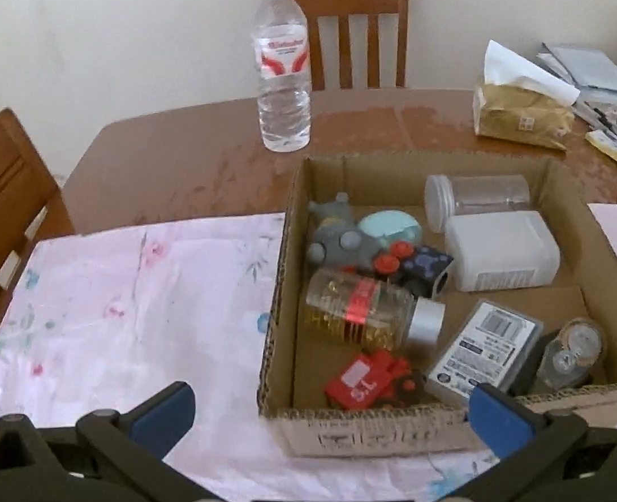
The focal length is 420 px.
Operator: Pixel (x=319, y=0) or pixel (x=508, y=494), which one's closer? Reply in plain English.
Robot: Should be pixel (x=508, y=494).
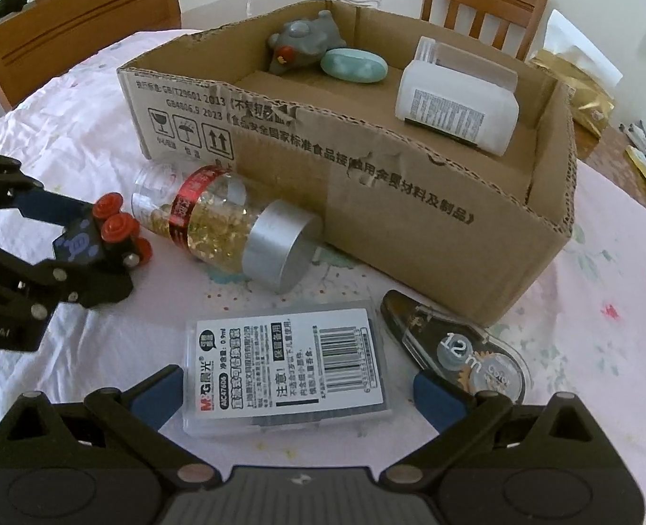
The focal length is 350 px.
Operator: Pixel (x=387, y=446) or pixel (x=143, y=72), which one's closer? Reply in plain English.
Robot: Should be pixel (x=387, y=446).
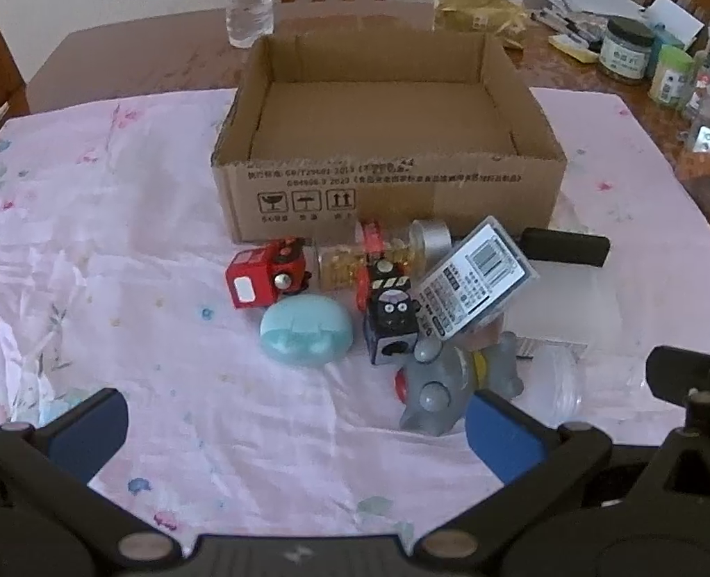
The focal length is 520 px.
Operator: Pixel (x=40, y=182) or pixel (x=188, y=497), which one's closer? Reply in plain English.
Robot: Should be pixel (x=188, y=497).
